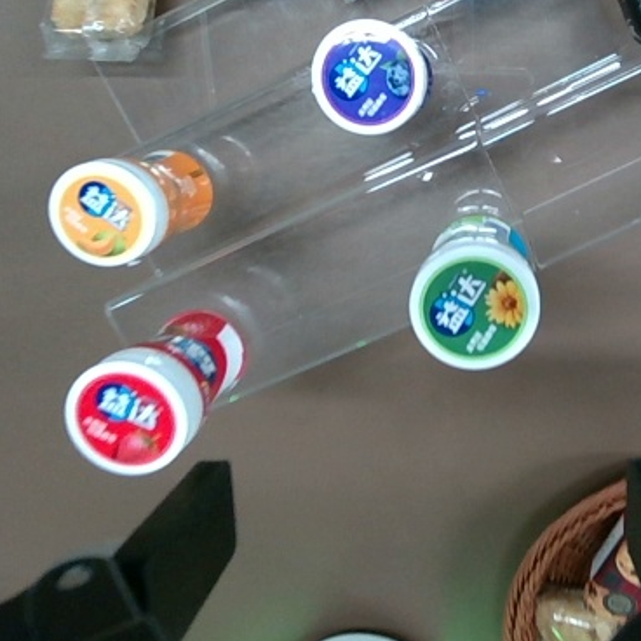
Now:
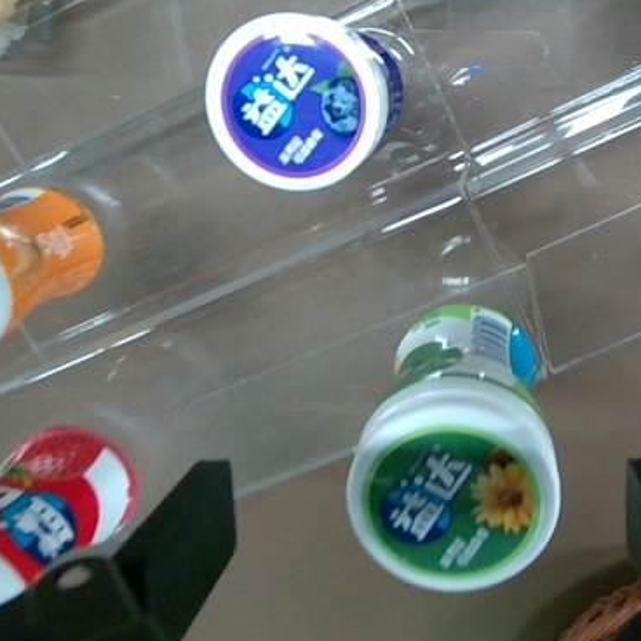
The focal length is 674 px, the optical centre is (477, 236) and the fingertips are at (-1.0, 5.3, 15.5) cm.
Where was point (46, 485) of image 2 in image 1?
[196, 337]
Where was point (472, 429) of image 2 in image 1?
[485, 259]
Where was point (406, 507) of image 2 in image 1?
[446, 311]
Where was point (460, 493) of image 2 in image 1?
[479, 301]
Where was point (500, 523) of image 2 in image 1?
[503, 321]
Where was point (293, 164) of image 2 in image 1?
[367, 117]
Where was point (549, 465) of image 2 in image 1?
[533, 290]
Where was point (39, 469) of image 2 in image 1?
[189, 329]
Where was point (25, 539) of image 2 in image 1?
[192, 361]
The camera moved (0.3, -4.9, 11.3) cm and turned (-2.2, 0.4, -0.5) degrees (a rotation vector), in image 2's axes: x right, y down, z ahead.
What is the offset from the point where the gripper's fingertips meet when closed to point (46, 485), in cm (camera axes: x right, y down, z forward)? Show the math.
Match in image 1: (196, 337)
Lens distortion: small
Without the rotation = (196, 337) rotated by (2.2, -0.4, 0.5) degrees = (191, 308)
Disparity in y = 308 - 485 = -177 px
Pixels from centre = 308 - 236 = 72 px
Depth = (focal length × move down - pixels from centre × move ahead) / disparity = (674 × (-4.9) - 72 × 11.3) / (-177) = (-3302.6 - 813.6) / (-177) = -4116.2 / (-177) = 23.3 cm
Right of the camera ≈ -15.2 cm
Down from the camera ≈ 8.7 cm
Offset = (right, down, depth) - fingertips = (-15.2, 8.7, 23.3) - (-1.0, 5.3, 15.5) = (-14.2, 3.4, 7.8) cm
Would the fingertips close on that exact spot? no
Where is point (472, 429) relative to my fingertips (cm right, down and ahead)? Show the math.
Match in image 1: (485, 259)
Lens distortion: small
Without the rotation = (485, 259) rotated by (2.2, -0.4, 0.5) degrees = (480, 233)
Disparity in y = 233 - 429 = -196 px
Pixels from centre = 233 - 236 = -3 px
Depth = (focal length × move down - pixels from centre × move ahead) / disparity = (674 × (-4.9) - (-3) × 11.3) / (-196) = (-3302.6 - (-33.9)) / (-196) = -3268.7 / (-196) = 16.7 cm
Right of the camera = (x - centre x) × depth / focal length = (472 - 477) × 16.7 / 674 = -0.1 cm
Down from the camera = (y - centre y) × depth / focal length = (429 - 236) × 16.7 / 674 = 4.8 cm
Offset = (right, down, depth) - fingertips = (-0.1, 4.8, 16.7) - (-1.0, 5.3, 15.5) = (0.9, -0.5, 1.2) cm
Would the fingertips close on that exact spot? maybe
